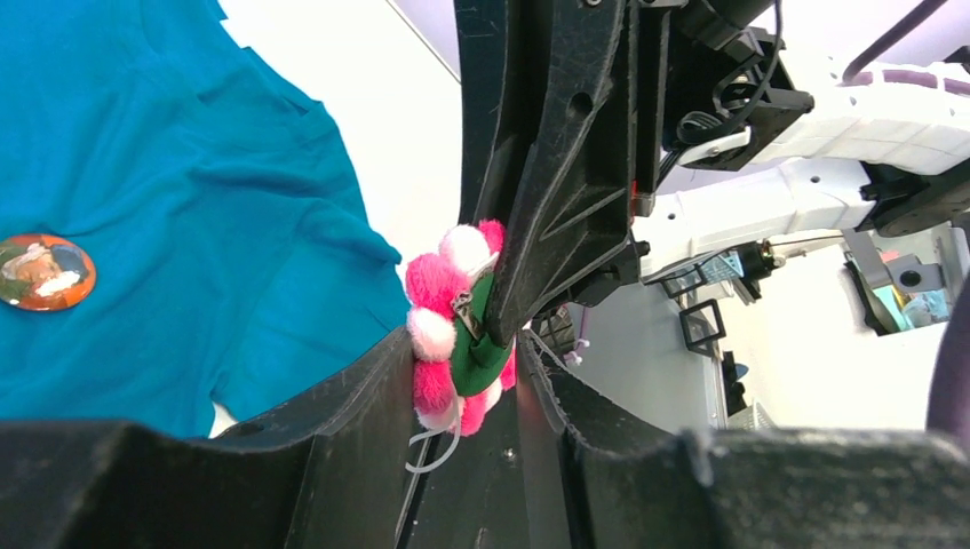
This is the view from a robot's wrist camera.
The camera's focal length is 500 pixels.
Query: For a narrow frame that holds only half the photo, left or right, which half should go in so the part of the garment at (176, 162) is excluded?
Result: right
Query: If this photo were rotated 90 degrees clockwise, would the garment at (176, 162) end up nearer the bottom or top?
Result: top
